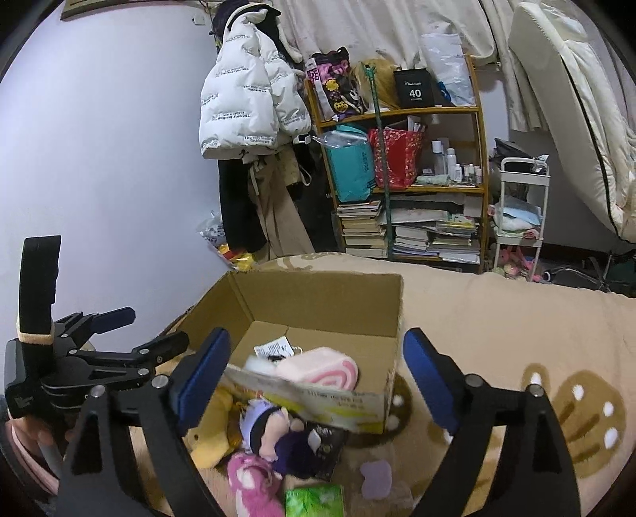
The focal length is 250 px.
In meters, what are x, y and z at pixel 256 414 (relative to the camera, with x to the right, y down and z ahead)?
(-0.062, 0.153, 0.211)

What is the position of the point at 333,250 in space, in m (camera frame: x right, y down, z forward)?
(0.087, -0.069, 1.276)

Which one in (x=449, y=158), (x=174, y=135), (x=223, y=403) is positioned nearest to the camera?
(x=223, y=403)

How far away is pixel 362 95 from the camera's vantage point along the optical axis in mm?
860

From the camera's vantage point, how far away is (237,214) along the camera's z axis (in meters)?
1.052

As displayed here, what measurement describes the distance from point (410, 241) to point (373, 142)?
1.516 ft

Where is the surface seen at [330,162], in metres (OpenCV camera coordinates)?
(0.059, -0.427, 0.977)

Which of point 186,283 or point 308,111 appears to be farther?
point 186,283

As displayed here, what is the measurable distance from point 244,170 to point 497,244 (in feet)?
3.534

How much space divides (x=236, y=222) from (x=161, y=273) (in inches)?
18.42

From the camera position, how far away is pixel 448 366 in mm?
77

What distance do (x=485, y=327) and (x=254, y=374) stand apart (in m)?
0.318

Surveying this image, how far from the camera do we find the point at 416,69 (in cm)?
66.6

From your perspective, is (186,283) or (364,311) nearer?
(364,311)

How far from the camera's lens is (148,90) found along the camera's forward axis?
0.774 m

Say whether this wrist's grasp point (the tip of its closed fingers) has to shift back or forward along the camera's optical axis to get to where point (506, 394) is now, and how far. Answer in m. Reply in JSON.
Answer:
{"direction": "back", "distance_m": 0.073}

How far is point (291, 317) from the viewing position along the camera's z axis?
0.363m

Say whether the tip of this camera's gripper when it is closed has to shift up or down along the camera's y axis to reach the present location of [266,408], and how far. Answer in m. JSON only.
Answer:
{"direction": "down", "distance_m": 0.111}

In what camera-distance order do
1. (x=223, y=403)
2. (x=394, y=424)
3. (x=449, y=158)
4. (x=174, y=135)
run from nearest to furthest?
(x=394, y=424) → (x=223, y=403) → (x=449, y=158) → (x=174, y=135)

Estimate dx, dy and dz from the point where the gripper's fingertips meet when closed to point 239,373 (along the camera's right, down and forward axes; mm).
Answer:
(-71, 63, 71)

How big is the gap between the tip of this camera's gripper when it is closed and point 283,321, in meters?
0.257

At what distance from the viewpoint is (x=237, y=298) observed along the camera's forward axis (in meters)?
0.367

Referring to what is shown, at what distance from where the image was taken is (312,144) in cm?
115.7

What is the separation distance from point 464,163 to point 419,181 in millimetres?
271

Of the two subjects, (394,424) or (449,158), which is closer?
(394,424)

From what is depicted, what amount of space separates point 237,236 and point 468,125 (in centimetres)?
122.2

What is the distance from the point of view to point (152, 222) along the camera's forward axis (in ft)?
3.185
